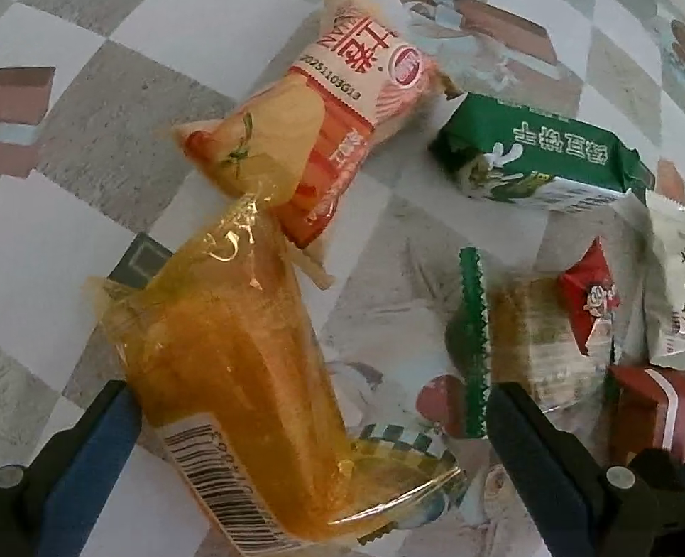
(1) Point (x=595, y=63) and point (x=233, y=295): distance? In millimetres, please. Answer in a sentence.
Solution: As the crow flies, point (x=595, y=63) to point (x=233, y=295) is 239 millimetres.
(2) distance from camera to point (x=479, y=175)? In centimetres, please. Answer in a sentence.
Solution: In this image, the depth of point (x=479, y=175) is roughly 14.2 centimetres.
